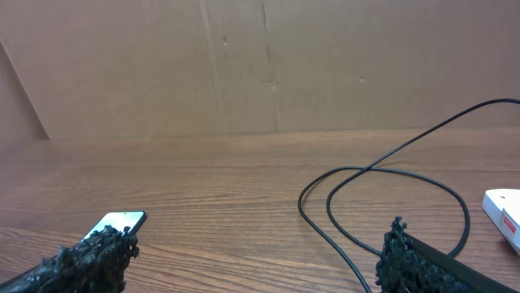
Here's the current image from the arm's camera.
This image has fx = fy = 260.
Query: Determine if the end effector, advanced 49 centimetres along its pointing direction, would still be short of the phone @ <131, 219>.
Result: No.
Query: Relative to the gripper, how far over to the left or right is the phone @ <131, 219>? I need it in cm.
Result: 20.2 centimetres left.
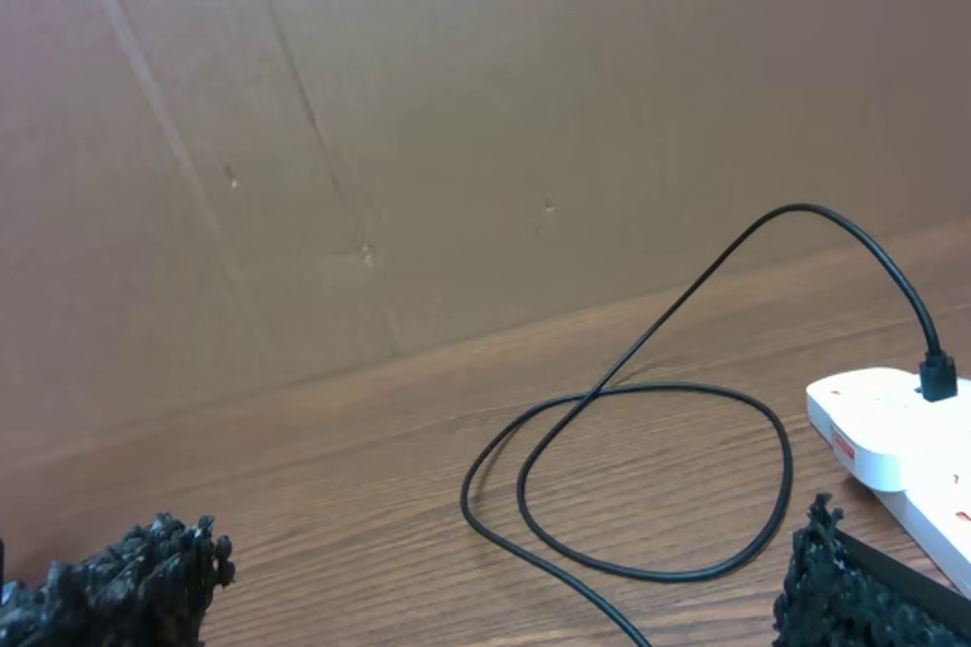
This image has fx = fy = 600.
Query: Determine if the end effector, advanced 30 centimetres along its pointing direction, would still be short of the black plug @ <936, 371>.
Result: No.
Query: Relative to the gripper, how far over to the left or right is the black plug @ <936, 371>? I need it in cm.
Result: 22.6 centimetres right.
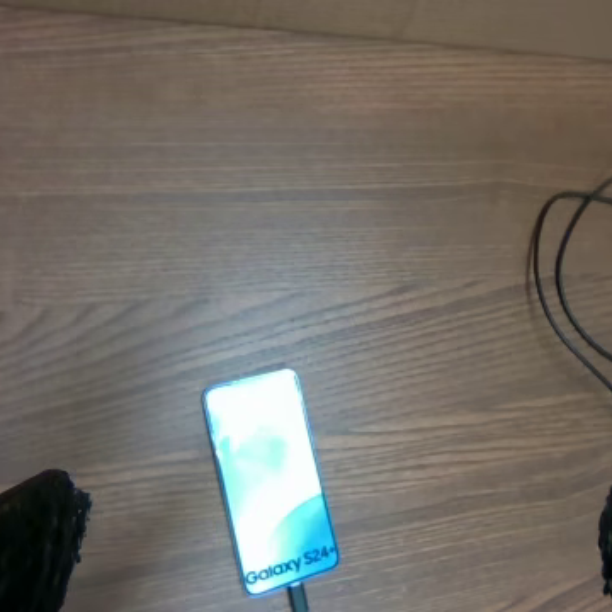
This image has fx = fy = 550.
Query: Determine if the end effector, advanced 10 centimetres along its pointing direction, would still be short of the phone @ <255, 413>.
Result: Yes.
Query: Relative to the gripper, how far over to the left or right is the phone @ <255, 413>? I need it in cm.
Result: 7.4 centimetres left.
